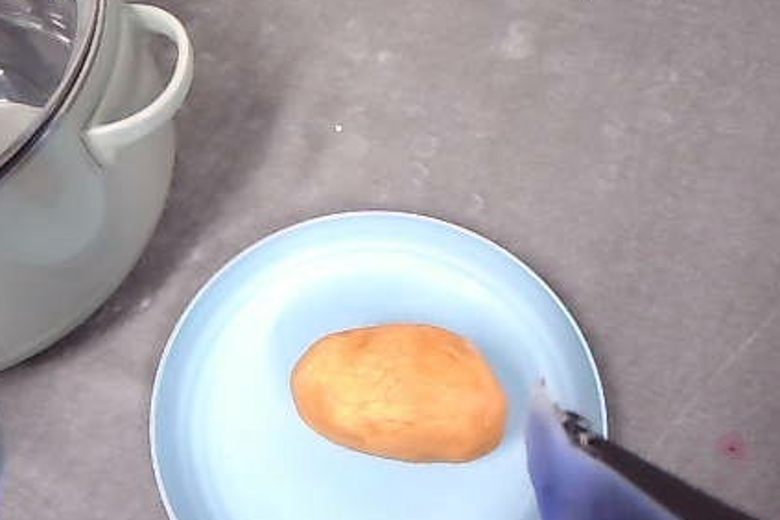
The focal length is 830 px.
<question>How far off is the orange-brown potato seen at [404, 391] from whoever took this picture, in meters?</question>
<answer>The depth is 0.333 m.</answer>
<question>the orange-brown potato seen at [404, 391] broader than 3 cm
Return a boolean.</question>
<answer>true</answer>
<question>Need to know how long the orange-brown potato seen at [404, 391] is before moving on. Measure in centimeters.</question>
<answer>around 8.7 cm</answer>
